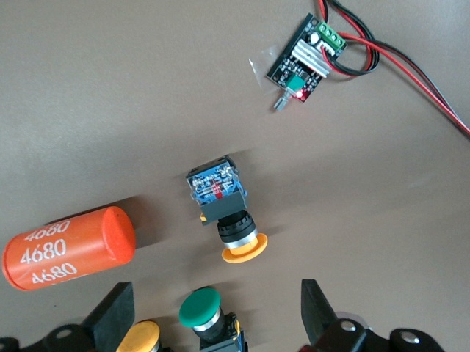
Using camera axes x right, y down, z forward, what displacement in mm would take the gripper's fingertips to the green-capped button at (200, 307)?
-21, 47, 77

What are the camera-frame x, y, z coordinates of the orange cylinder, in mm? The axes are x right, y down, z forward.
-116, 49, 203

